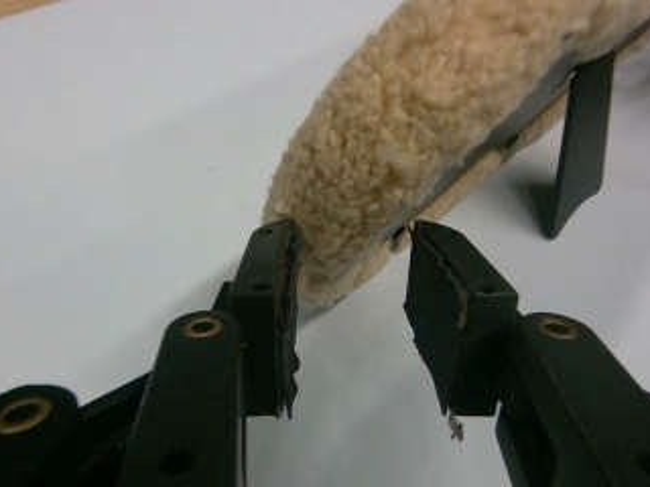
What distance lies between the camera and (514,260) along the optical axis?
0.638 ft

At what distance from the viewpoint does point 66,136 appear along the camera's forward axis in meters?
0.229

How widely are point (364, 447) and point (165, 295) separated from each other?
9.4 cm

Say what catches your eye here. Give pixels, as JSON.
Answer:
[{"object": "dark band", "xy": [533, 100]}]

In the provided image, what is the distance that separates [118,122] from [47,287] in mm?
106

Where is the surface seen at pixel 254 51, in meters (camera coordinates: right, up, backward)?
(-0.046, 0.127, -0.289)

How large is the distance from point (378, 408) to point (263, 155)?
0.451 ft

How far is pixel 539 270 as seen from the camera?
7.54 inches

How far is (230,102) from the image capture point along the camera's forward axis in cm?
25.4

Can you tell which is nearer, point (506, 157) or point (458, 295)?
point (458, 295)

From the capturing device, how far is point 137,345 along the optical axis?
0.526 ft

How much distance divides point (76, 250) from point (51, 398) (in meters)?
0.145

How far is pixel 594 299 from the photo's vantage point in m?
0.184

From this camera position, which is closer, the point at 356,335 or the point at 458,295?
the point at 458,295

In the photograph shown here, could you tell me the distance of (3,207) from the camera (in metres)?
0.197

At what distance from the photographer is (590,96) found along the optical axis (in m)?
0.186

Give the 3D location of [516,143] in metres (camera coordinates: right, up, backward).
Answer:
(0.099, 0.052, -0.229)

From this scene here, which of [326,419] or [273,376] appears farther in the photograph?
[326,419]
